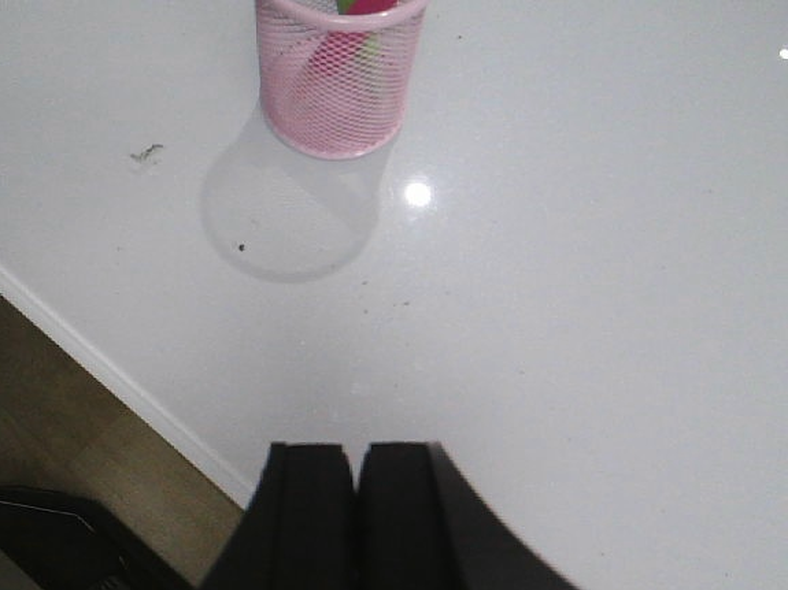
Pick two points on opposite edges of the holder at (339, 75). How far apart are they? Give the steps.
True span ~ 7.3 cm
Edges: (261, 80), (409, 80)
Span in pixels = 409 - 261 = 148 px
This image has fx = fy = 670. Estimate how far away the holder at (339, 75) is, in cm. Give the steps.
Distance from the camera = focal length * true span / span in pixels = 670 * 7.3 / 148 = 33.0 cm
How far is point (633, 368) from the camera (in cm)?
33.5
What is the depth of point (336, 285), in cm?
34.0
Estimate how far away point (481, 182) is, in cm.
36.9
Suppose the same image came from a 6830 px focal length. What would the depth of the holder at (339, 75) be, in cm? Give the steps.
Distance from the camera = focal length * true span / span in pixels = 6830 * 7.3 / 148 = 336.9 cm
